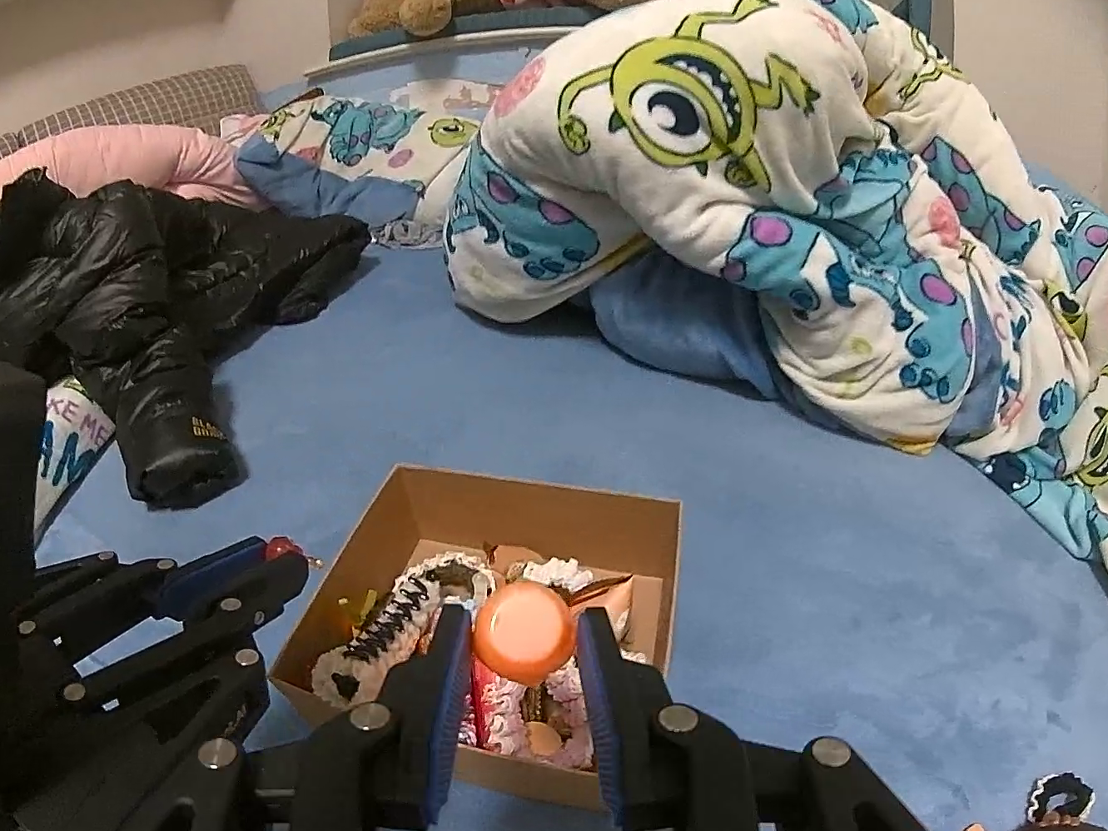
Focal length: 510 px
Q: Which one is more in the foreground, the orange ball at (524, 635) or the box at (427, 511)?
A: the orange ball
